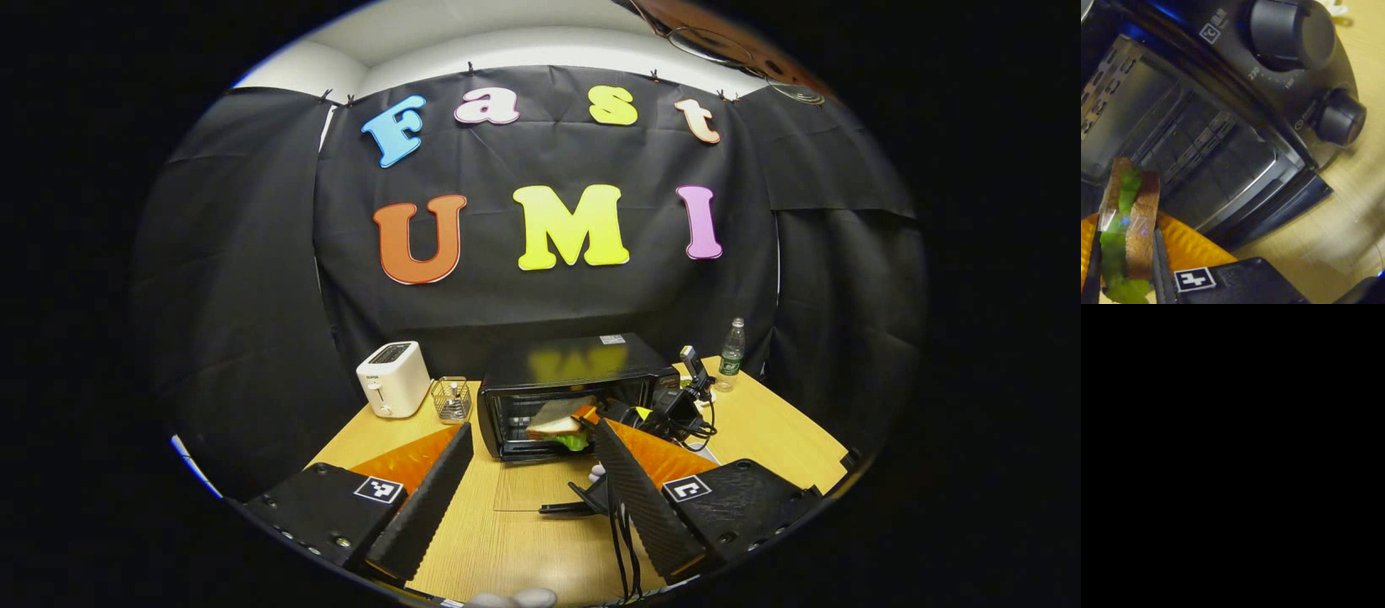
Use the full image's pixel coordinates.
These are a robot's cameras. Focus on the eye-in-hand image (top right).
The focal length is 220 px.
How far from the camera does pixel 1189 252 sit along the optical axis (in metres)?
0.093

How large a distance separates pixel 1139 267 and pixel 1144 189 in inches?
2.08

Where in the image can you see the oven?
(1189,83)

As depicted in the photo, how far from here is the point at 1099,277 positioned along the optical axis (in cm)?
6.1

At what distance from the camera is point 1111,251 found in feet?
0.293

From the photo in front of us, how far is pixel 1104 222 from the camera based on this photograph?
9.7 cm

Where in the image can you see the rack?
[1189,144]

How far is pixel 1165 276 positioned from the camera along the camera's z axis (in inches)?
2.82

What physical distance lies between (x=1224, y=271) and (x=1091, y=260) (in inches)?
2.22

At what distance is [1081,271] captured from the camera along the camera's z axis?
0.060 metres

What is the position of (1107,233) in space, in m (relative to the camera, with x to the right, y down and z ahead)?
(-0.060, 0.052, 0.094)

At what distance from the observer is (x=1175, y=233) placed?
0.357ft

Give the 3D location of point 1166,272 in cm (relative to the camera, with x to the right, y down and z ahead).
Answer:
(-1.9, 5.6, 7.4)

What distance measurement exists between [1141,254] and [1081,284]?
0.147ft

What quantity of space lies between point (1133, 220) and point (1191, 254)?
0.133 ft

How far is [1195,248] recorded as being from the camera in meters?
0.098
